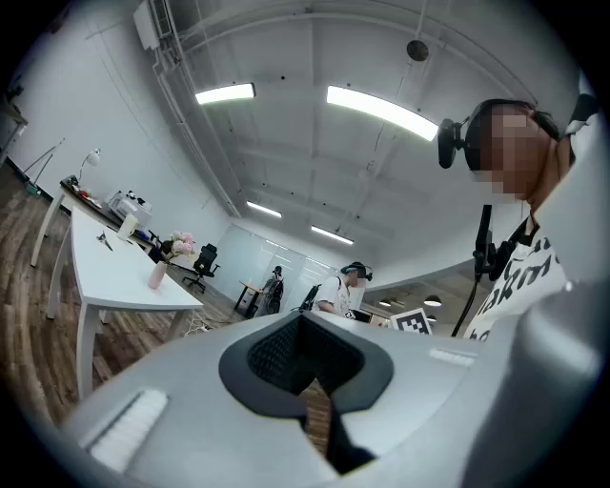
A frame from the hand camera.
- Is the surface at (283, 221) in front of the surface at (212, 191), as seen from the camera? Return a boolean.
= false
- How far do you reckon the surface at (266, 131) is from the surface at (283, 221)? Measure in m.
= 3.3
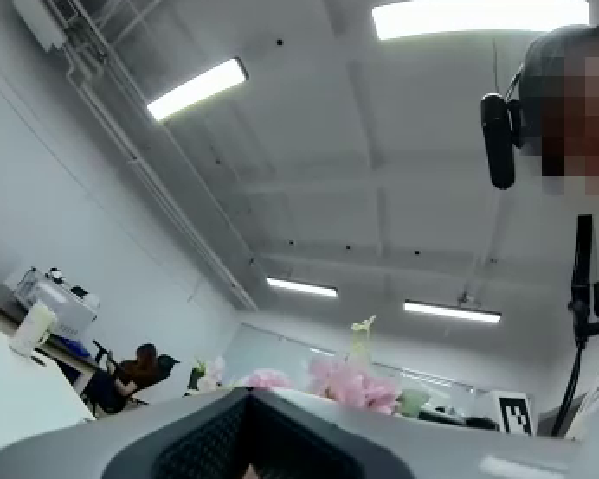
- Is the surface at (277, 149) in front of the surface at (262, 353), as seen from the camera? Return a boolean.
= true
- How far do you reckon the surface at (374, 206) is from the surface at (262, 353)? Measure in m.
= 3.4
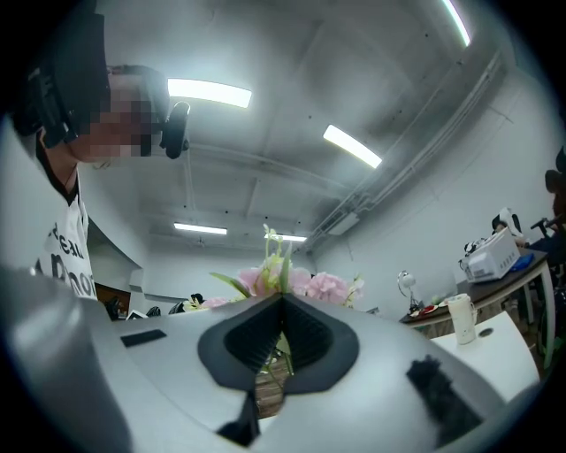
- Is the surface at (214, 266) in front of the surface at (403, 283), as seen from the camera? Return a boolean.
= false
- How far do you reckon the surface at (334, 271) is from the surface at (310, 216)? Measure in m.
= 2.0
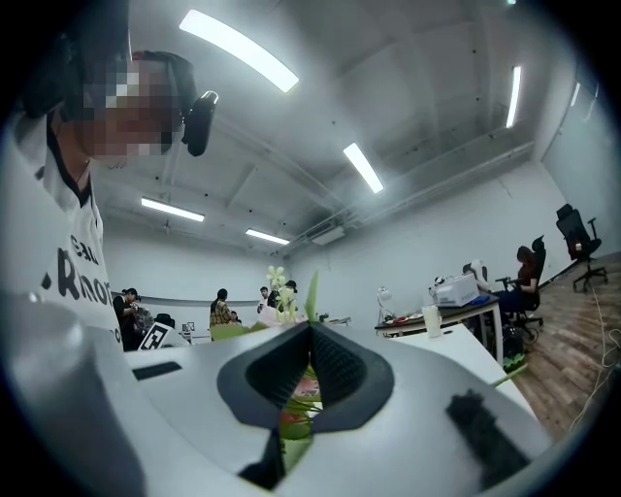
- Is the surface at (290, 163) in front of the surface at (229, 202), as seen from the camera? Return a boolean.
= true
- How far do you reckon the surface at (229, 202) is from the surface at (426, 207)? Measure in m.
= 4.7
